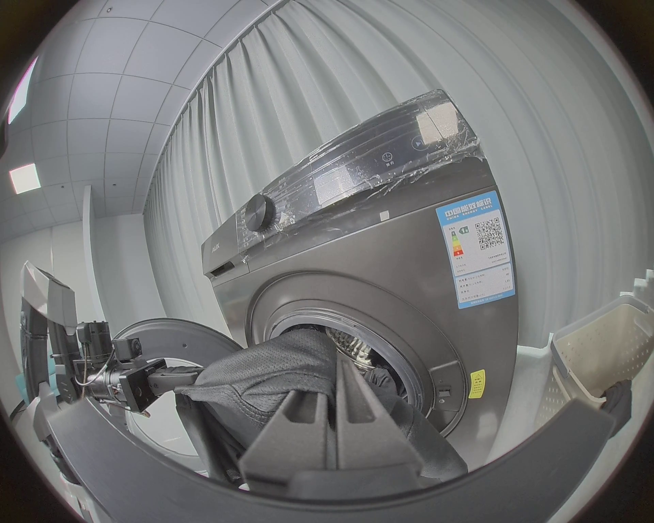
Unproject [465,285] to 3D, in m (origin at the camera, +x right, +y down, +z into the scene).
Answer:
(0.145, 0.025, 0.156)

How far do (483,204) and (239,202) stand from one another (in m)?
1.222

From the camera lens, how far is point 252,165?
96.6cm

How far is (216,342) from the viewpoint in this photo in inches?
13.07

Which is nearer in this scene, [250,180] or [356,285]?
[356,285]

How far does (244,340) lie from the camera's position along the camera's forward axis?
400 mm

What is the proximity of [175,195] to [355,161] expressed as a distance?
2350 millimetres

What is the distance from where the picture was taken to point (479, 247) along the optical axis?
0.143 m

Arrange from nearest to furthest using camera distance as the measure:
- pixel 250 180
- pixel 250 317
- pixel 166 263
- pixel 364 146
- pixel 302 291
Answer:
pixel 364 146 < pixel 302 291 < pixel 250 317 < pixel 250 180 < pixel 166 263

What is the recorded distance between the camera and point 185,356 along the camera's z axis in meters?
0.292

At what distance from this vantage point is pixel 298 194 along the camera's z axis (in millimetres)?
229

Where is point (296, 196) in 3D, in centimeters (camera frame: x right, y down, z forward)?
(-4.2, -8.7, 23.0)

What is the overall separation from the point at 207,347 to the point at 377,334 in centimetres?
35.5

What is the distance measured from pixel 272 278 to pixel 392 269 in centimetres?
19.4

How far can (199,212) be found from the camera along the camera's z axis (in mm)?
1308

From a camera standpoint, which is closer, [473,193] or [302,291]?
[473,193]

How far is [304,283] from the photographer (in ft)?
0.887

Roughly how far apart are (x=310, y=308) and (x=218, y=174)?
1.355 m

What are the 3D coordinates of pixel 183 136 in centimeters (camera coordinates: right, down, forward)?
(-163.6, -142.3, 139.4)

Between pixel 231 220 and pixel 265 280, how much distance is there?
147mm

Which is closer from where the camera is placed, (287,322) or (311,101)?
(287,322)

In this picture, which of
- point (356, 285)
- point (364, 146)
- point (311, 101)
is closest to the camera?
point (364, 146)

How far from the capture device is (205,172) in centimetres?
119.5
